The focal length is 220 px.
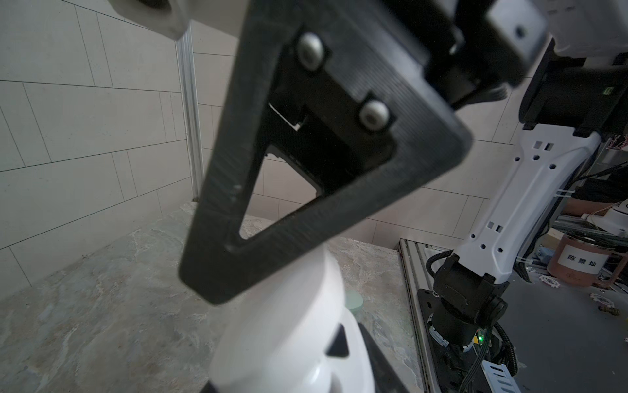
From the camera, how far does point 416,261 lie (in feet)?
1.948

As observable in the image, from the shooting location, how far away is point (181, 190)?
0.766 m

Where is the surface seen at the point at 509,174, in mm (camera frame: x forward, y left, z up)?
(292, -275, 43)

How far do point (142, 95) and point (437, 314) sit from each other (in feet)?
2.708

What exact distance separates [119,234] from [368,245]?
0.691 meters

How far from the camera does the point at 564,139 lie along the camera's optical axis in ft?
0.826

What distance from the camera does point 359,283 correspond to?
1.676ft

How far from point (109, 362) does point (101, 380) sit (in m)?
0.024

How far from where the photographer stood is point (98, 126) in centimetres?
49.7

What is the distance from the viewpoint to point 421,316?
438mm

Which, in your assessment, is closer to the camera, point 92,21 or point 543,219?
point 543,219

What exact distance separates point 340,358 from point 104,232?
2.337 feet

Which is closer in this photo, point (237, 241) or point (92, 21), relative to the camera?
point (237, 241)

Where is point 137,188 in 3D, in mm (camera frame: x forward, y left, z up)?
(614, 464, 54)

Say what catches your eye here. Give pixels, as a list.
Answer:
- copper-coloured canister [577, 262]

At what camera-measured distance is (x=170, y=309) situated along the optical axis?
1.326ft

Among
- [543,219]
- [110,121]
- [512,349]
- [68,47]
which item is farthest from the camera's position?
[110,121]

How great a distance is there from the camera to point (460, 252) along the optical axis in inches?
13.13
